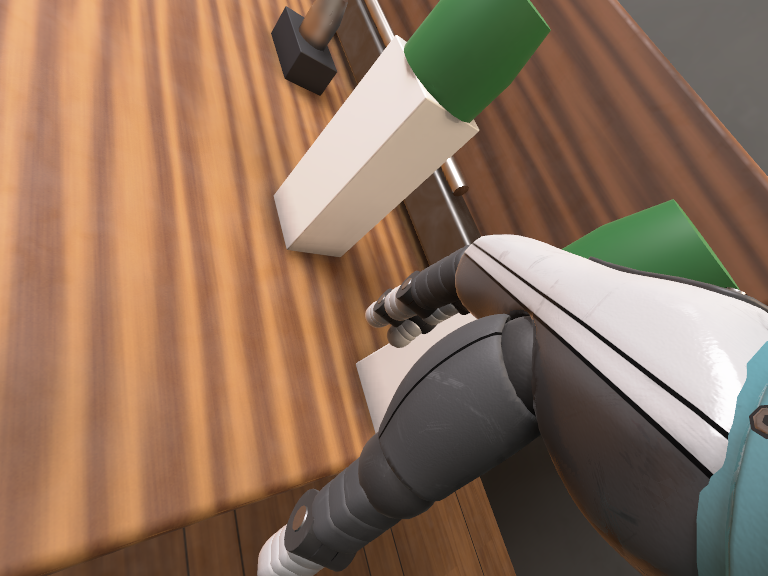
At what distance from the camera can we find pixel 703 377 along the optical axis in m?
0.052

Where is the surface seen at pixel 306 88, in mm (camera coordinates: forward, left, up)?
(743, 147, 377)

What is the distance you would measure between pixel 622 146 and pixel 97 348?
0.687 metres

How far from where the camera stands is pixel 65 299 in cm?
32.4

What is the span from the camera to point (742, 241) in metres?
0.478

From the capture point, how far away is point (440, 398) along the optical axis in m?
0.085

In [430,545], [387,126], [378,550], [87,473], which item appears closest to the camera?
[87,473]

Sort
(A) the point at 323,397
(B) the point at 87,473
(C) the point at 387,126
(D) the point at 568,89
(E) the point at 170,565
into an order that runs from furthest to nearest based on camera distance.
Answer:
(E) the point at 170,565 > (D) the point at 568,89 > (A) the point at 323,397 > (C) the point at 387,126 > (B) the point at 87,473

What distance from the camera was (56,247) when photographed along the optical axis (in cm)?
33.8

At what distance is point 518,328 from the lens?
0.276ft

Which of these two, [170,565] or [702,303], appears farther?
[170,565]

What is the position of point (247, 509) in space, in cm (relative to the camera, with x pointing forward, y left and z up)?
(110.3, 38.3, -62.2)

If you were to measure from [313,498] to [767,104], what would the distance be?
3.904 ft

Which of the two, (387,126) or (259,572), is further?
(387,126)

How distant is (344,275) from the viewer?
22.13 inches

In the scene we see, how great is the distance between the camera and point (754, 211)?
47.2 centimetres

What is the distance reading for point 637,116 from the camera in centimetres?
56.5

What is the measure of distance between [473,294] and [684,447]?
0.068 m

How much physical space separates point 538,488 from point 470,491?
64.8cm

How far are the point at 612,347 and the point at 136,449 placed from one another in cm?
35.5

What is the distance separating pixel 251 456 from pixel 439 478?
0.322 metres

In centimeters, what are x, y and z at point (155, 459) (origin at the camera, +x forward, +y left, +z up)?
(31.1, 18.1, -13.6)
